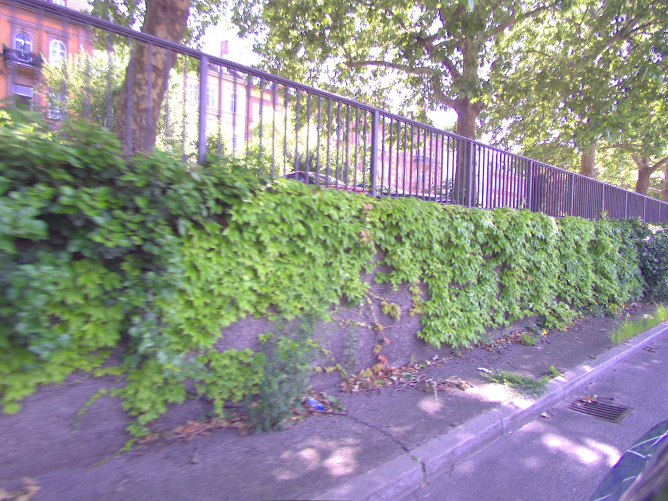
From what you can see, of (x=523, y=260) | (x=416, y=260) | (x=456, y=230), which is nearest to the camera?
(x=416, y=260)

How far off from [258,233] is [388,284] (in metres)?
1.79

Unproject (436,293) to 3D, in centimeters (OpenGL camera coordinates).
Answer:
(119, -48, -496)

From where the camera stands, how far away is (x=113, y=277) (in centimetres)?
249

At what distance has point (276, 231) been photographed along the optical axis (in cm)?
331

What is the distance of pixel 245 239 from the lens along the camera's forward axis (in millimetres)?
3105

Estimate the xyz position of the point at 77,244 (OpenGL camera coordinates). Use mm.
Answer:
(-1439, 35, -2237)

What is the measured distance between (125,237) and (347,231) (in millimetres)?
1981

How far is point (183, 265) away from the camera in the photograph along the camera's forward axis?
276cm

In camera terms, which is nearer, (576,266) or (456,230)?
(456,230)

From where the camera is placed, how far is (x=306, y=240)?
3540 millimetres

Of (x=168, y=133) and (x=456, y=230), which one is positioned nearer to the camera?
(x=168, y=133)

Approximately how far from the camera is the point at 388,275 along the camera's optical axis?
4.43 metres

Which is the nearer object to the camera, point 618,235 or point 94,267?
point 94,267

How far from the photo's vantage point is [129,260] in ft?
8.32

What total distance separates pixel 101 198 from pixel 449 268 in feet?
12.9

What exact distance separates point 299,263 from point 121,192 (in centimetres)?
156

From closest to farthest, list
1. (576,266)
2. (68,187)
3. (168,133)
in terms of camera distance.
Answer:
(68,187) < (168,133) < (576,266)

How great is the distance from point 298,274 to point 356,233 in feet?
2.54

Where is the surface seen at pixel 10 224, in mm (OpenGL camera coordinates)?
(-1477, 113, -1797)

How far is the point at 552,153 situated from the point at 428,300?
95.8 ft

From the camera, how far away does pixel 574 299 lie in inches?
323

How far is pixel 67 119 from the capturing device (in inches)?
88.1
